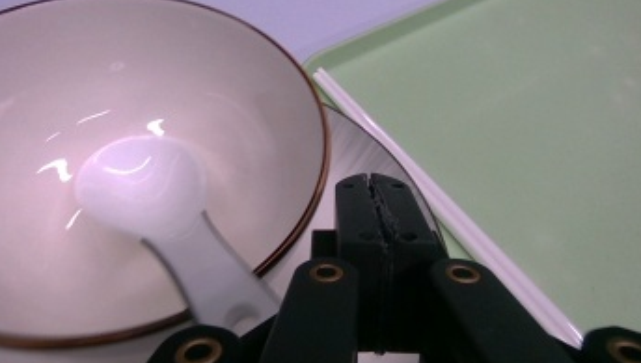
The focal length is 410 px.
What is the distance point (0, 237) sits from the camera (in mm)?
131

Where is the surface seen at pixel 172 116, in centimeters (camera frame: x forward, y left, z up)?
(15.9, 5.8, 2.5)

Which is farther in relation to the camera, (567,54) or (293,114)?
(567,54)

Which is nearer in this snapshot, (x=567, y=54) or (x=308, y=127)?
(x=308, y=127)

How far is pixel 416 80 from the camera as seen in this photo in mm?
244

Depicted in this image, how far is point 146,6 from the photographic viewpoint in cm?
14.0

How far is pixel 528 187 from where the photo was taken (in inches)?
8.54

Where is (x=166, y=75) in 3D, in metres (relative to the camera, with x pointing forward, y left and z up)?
(0.152, 0.057, 0.039)

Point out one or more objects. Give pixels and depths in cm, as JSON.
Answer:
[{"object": "bowl", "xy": [23, 146], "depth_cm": 13.7}, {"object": "white spoon", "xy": [148, 198], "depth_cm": 16.1}]

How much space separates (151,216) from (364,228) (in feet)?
0.360

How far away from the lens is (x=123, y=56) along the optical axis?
14.6 cm

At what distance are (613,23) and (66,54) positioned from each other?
1.259ft

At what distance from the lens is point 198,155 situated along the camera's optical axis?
0.165 meters

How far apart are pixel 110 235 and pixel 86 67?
0.204 ft

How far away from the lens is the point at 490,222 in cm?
20.1

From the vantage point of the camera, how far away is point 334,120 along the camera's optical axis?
183 millimetres

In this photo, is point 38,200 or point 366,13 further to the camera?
point 366,13

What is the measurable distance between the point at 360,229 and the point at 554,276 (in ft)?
0.518
